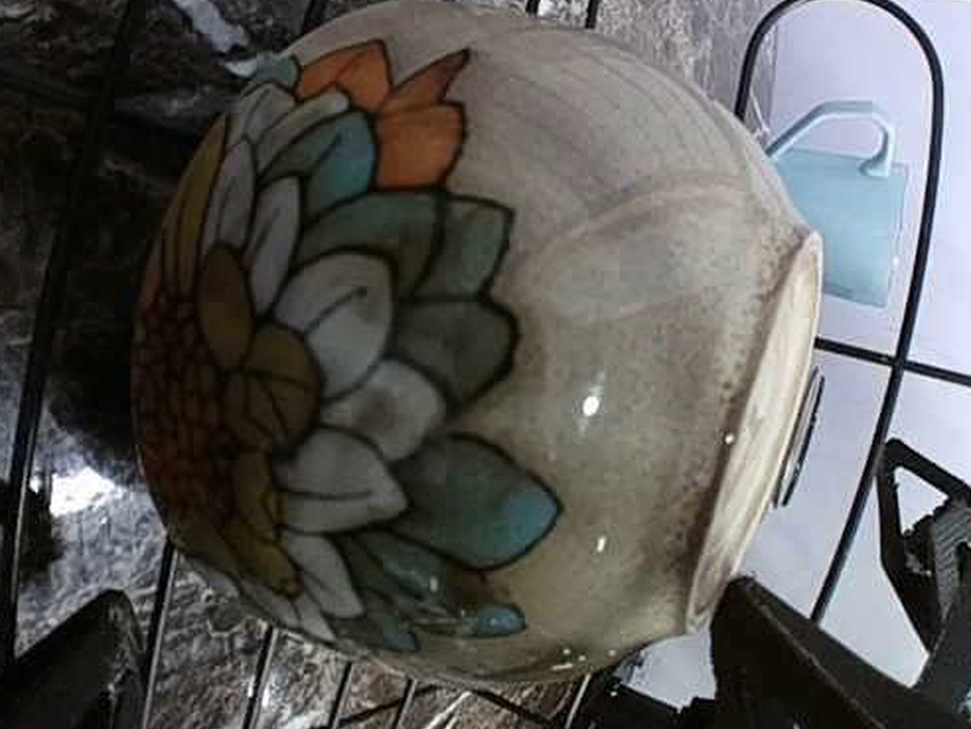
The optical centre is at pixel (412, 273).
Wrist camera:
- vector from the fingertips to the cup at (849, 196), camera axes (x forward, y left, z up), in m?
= (0.206, -0.223, 0.093)
